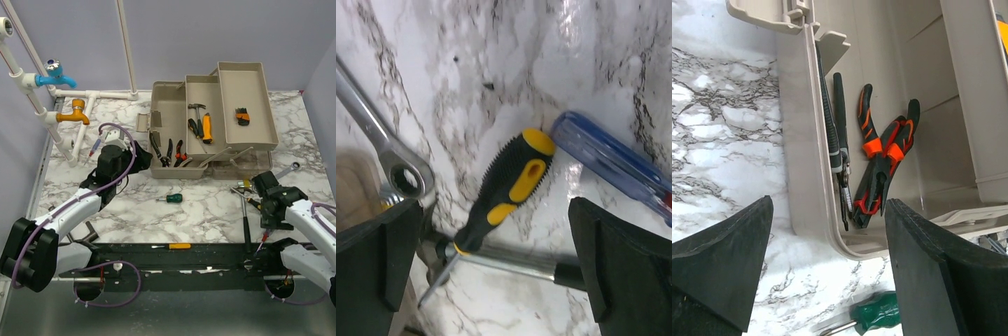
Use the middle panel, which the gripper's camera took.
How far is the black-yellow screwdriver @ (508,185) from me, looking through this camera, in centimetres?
15.0
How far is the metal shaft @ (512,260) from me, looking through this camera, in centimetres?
19.8
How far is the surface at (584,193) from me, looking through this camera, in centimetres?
16.6
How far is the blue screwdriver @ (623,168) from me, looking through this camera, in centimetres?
13.5
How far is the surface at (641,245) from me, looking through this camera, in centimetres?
8.1
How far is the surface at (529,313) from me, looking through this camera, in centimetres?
23.3
